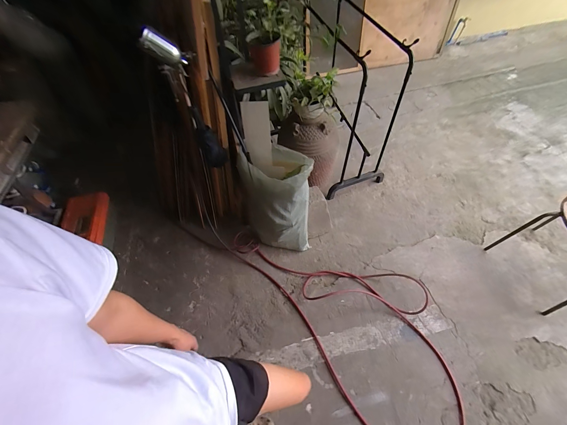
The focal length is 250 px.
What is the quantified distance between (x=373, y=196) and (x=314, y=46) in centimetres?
100.5

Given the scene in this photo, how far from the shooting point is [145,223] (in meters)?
1.762

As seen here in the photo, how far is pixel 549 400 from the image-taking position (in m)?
1.106

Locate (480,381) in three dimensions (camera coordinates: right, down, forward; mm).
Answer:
(903, 773, 1161)

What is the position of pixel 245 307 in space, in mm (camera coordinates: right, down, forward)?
(-209, 517, 1385)

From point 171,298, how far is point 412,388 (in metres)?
1.292

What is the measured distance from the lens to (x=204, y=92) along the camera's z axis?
111.1cm

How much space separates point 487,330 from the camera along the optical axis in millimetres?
1288

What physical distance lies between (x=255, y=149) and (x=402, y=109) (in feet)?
5.818

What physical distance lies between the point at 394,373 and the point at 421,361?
149 millimetres

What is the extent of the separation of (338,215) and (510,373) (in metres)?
1.134

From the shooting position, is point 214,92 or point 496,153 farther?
point 496,153

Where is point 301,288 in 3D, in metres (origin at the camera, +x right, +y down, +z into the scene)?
(0.099, 0.431, 1.436)

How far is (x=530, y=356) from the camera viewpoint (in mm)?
1212

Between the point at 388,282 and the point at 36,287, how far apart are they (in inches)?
58.64

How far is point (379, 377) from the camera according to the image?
1.171 meters

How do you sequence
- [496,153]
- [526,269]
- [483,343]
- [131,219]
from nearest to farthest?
[483,343] < [526,269] < [131,219] < [496,153]

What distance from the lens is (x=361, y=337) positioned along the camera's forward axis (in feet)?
4.162

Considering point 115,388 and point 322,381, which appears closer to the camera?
point 115,388

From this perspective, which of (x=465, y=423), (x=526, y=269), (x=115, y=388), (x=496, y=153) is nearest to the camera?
(x=115, y=388)

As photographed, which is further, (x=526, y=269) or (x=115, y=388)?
(x=526, y=269)

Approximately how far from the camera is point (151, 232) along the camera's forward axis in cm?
169.7

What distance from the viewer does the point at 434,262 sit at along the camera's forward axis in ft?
4.867
